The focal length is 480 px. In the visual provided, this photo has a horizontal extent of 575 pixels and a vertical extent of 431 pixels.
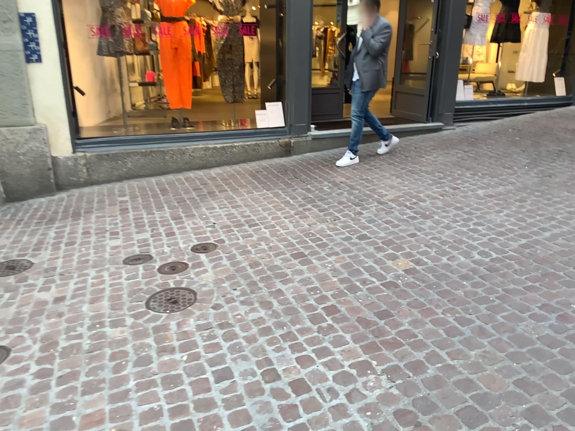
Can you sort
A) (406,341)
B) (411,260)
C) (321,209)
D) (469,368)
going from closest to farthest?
(469,368) → (406,341) → (411,260) → (321,209)

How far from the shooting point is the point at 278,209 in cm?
415

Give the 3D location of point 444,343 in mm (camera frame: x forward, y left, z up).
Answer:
(2221, -756, -596)

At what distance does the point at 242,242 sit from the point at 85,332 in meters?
1.33

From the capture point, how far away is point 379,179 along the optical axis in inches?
186

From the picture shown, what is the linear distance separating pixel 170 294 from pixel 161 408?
3.24ft

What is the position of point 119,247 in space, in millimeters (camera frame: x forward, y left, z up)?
(3566, 1226, -234)

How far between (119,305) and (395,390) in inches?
64.1

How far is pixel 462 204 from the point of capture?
12.9 ft

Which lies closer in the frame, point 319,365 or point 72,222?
point 319,365

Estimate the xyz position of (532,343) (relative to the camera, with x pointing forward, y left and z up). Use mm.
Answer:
(2172, -1139, -583)

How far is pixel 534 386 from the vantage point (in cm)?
192

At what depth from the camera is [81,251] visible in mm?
3523

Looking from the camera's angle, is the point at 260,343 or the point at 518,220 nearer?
the point at 260,343

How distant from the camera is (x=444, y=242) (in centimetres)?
328

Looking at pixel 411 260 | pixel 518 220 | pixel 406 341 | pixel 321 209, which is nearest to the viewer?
pixel 406 341

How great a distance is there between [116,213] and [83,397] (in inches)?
97.8

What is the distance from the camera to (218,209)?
13.9 ft

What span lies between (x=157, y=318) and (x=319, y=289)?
92 centimetres

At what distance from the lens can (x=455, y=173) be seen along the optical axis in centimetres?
474

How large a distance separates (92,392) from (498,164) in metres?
4.40

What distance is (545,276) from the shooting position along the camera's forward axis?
274 cm

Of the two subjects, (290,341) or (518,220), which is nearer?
(290,341)
